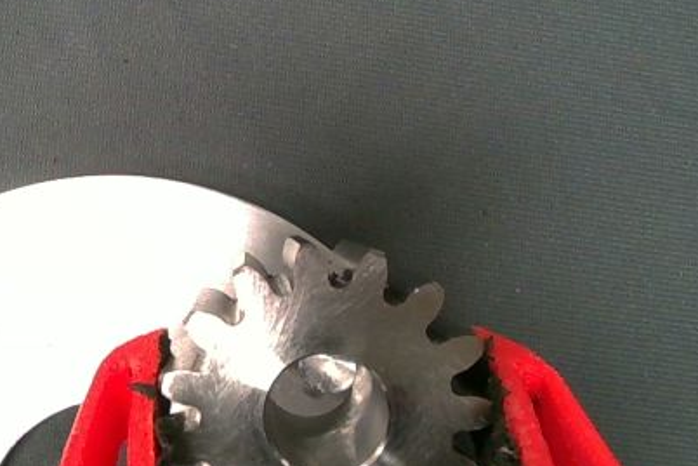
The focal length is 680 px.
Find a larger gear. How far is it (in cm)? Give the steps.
Position in the image: (316, 404)
Opposite edges: (182, 426), (457, 393)
Size in pixels = sqrt((457 - 182)**2 + (426 - 393)**2) = 277 px
True size ~ 3.3 cm
Distance from the camera = focal length * true size / size in pixels = 680 * 3.3 / 277 = 8.1 cm
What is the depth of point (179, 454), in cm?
8.1
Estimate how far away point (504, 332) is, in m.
0.147
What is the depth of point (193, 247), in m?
0.136
